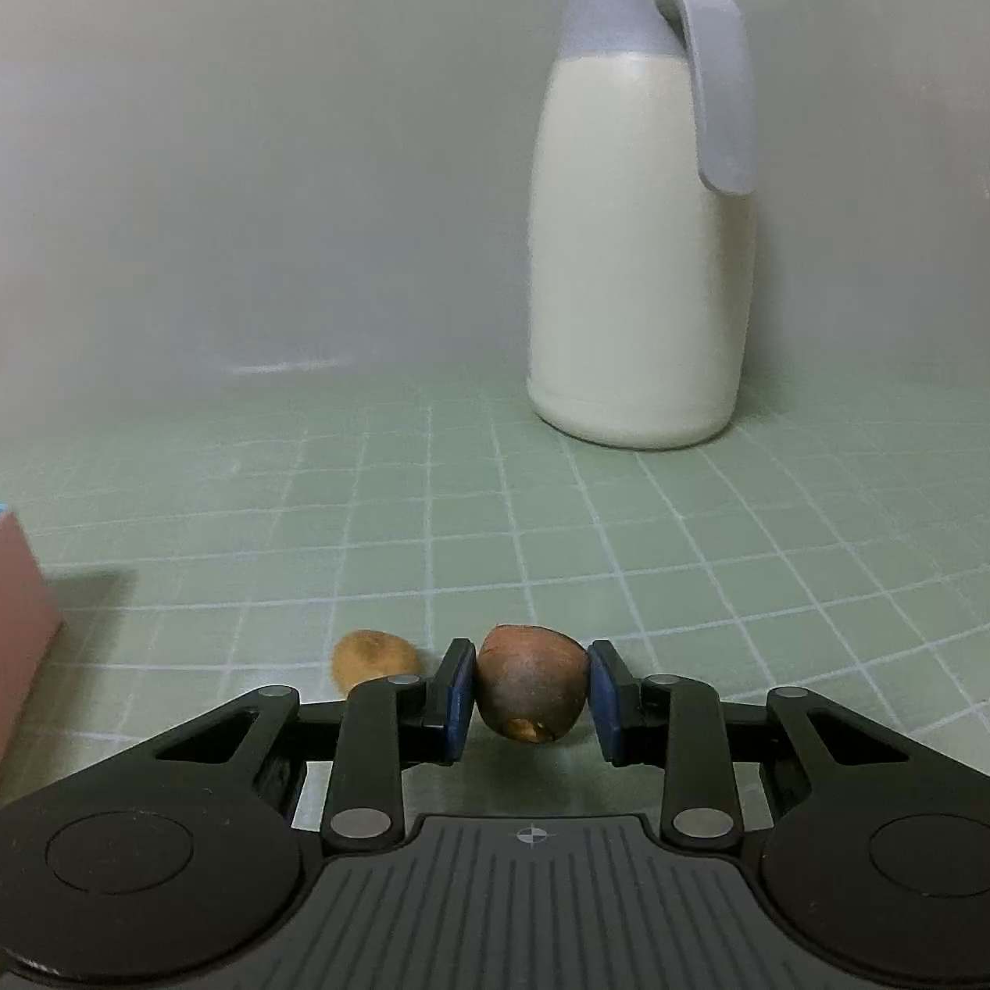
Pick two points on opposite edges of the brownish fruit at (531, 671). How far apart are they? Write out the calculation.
Actual span ≈ 2.8 cm
Endpoints: (527, 742), (534, 626)
Span in pixels = √((534 − 527)² + (742 − 626)²) = 116 px
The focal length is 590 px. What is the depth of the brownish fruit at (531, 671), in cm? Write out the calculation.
Depth = focal length × actual span ÷ span in pixels = 590 × 2.8 ÷ 116 = 14.2 cm
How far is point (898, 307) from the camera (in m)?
0.42
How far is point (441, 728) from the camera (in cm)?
9.7
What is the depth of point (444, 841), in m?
0.06
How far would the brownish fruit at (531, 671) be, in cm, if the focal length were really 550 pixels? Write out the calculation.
Depth = focal length × actual span ÷ span in pixels = 550 × 2.8 ÷ 116 = 13.3 cm
